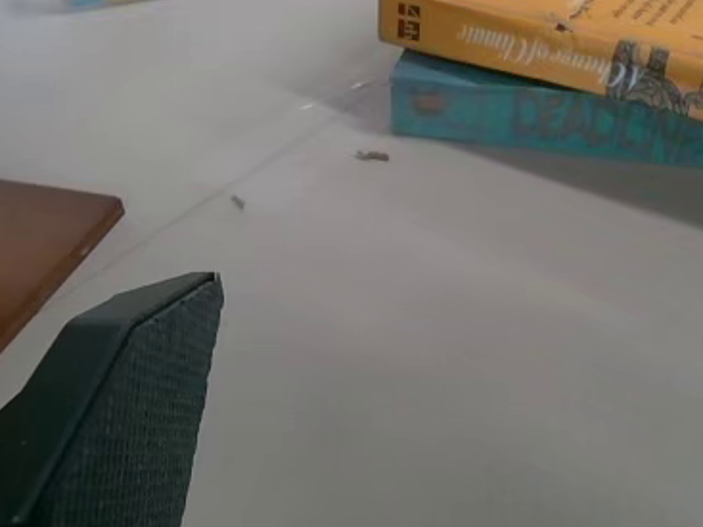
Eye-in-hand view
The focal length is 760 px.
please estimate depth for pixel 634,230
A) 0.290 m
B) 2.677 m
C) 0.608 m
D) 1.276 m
A) 0.290 m
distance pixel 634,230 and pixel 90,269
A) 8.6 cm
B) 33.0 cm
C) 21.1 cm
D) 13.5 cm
C) 21.1 cm
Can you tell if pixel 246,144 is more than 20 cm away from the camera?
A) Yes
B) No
A) Yes
